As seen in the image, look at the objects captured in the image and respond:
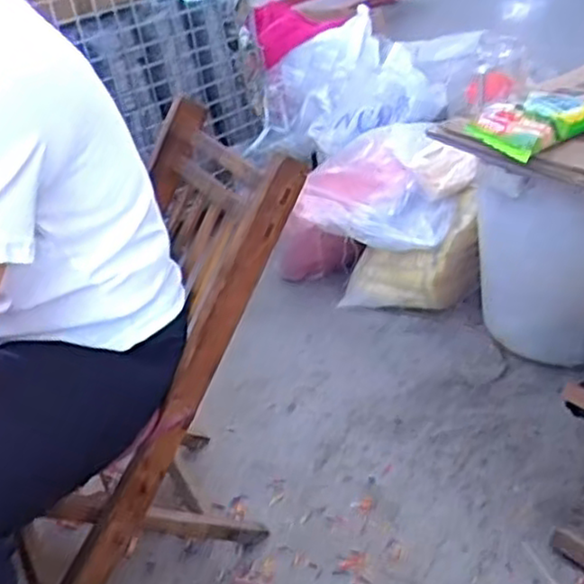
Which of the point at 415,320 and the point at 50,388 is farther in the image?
the point at 415,320

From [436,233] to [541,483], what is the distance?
1.657ft

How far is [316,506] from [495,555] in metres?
0.298

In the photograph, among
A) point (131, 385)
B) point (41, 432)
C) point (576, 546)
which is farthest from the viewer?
point (576, 546)

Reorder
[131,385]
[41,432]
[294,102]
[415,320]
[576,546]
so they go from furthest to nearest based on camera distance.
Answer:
[294,102]
[415,320]
[576,546]
[131,385]
[41,432]

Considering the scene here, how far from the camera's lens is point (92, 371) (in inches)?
33.74

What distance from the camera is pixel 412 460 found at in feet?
4.214

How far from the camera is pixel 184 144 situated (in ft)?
3.642

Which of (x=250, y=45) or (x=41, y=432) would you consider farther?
(x=250, y=45)

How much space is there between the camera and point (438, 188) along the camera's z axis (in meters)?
1.468

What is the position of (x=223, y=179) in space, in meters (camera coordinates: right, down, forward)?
(-0.094, -0.156, 1.006)

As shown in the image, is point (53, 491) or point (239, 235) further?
point (239, 235)

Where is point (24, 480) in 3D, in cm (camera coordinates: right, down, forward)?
(-25.5, 18.0, 72.2)

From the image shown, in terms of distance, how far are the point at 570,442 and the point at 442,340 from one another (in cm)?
33.7

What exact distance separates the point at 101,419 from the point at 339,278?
3.008 ft

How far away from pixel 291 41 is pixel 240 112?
9.82 inches

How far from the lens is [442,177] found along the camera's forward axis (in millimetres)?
1468

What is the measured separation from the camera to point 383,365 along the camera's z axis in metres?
1.478

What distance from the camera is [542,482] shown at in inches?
47.73

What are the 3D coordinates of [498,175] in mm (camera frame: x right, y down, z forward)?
(342, -193, 1170)

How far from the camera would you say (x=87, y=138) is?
2.409 feet

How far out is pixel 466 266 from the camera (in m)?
1.539

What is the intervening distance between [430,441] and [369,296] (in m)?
0.401
